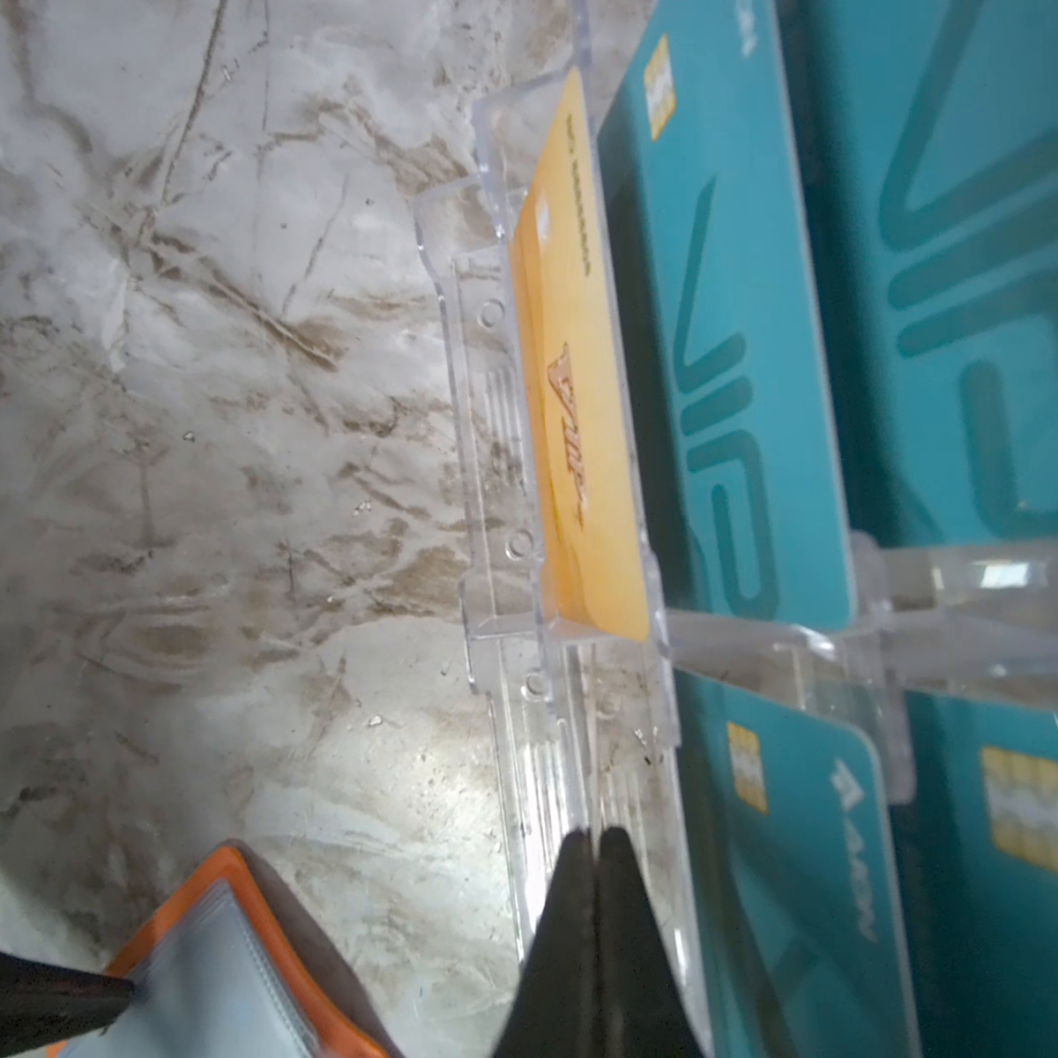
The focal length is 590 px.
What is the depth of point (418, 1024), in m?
0.173
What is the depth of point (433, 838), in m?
0.172
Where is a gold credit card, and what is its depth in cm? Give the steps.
Pixel: (587, 509)
Opposite edges: (547, 140), (598, 628)
Apparent size = sqrt((598 - 547)**2 + (628 - 140)**2) = 491 px
Physical size ~ 8.4 cm
Distance = focal length * physical size / apparent size = 590 * 8.4 / 491 = 10.1 cm
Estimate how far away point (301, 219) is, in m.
0.181
